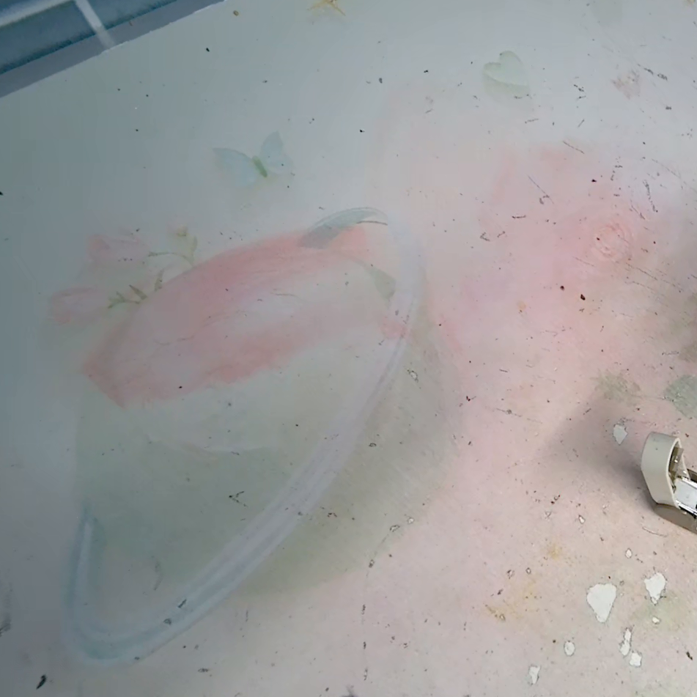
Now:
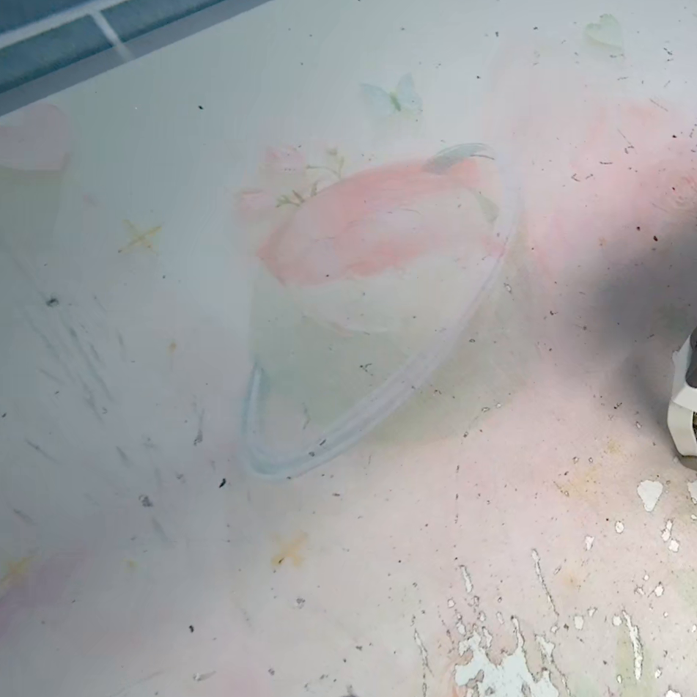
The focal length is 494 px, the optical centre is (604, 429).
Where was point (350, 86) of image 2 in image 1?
[201, 152]
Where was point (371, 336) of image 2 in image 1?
[241, 457]
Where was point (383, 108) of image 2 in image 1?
[245, 175]
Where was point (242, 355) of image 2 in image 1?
[66, 505]
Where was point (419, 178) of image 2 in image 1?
[294, 254]
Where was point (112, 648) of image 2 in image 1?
out of view
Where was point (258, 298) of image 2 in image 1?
[86, 427]
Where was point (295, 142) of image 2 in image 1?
[131, 225]
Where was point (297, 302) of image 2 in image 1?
[139, 426]
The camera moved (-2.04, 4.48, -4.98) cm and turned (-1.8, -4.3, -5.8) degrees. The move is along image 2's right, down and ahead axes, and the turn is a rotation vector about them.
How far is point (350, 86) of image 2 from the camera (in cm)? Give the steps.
Same point in image 1: (201, 152)
Lens distortion: small, but non-square pixels can throw off triangulation
Depth ≈ 37.8 cm
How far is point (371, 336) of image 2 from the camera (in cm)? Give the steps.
Same point in image 1: (241, 457)
Lens distortion: small
Corrected for the turn = (241, 457) rotated by (1.8, 4.3, 5.8) degrees = (295, 407)
Shift in x = 295 - 371 = -76 px
Pixels from centre = 295 - 604 = -309 px
Depth = (focal length · move right - pixels from centre · move ahead) / shift = (494 · (-2.04) - (-309) · (-4.98)) / (-76) = (-1007.76 - 1538.82) / (-76) = -2546.58 / (-76) = 33.5 cm
